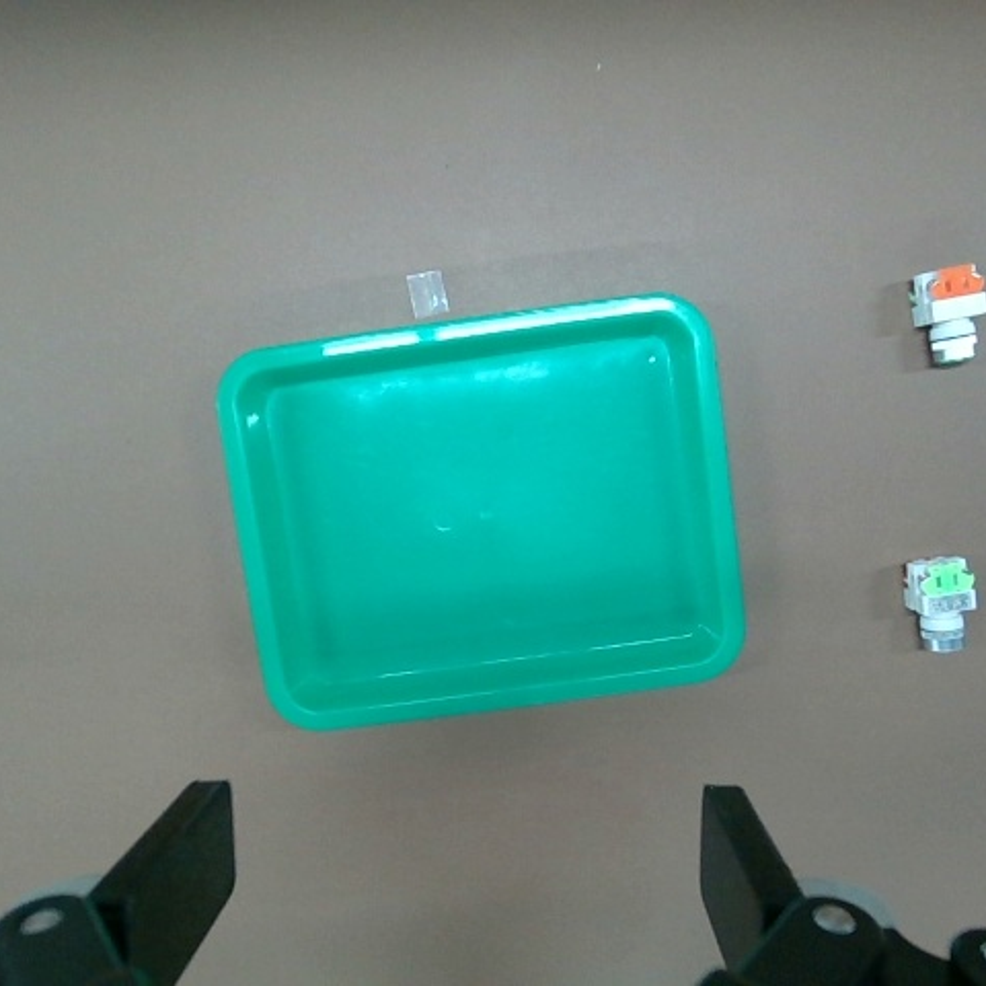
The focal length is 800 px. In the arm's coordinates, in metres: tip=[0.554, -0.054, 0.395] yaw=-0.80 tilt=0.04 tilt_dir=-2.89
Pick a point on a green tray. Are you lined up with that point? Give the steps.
Green tray: pixel (483, 504)
Where the gripper would land: (516, 521)
Offset right in the picture ≈ -0.023 m
Offset up in the picture ≈ 0.014 m
Picture right, in the arm's axes = (cos(yaw), sin(yaw)) = (cos(-0.80), sin(-0.80)) = (0.697, -0.717)
Picture up, in the arm's axes = (-sin(yaw), cos(yaw)) = (0.717, 0.697)
Move = offset right × picture right + offset up × picture up = -0.023 × (0.697, -0.717) + 0.014 × (0.717, 0.697) = (-0.006, 0.026) m
Target = tip + move = (0.554, -0.054) + (-0.006, 0.026) = (0.548, -0.028) m
Length of the move = √((-0.006)² + 0.026²) = 0.027 m
Lined up (within 0.02 m)? 0.027 ≥ 0.02, so no
